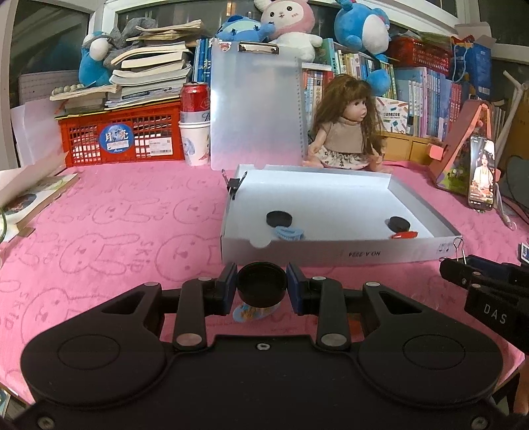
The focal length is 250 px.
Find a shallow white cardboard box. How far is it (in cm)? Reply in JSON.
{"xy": [342, 209], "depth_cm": 36.7}
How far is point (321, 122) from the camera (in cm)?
55.3
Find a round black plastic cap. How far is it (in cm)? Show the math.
Location: (276, 218)
Edge pixels: (266, 219), (292, 219)
Size in the image = 292 - 266 = 26 px
True size ~ 3.5 cm
Depth = focal length * true size / size in the image = 250 * 3.5 / 26 = 33.7 cm
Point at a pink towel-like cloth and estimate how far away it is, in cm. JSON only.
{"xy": [133, 224], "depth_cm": 30.6}
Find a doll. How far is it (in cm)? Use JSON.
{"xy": [347, 124], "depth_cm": 53.5}
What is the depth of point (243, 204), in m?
0.362
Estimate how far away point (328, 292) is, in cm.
9.0
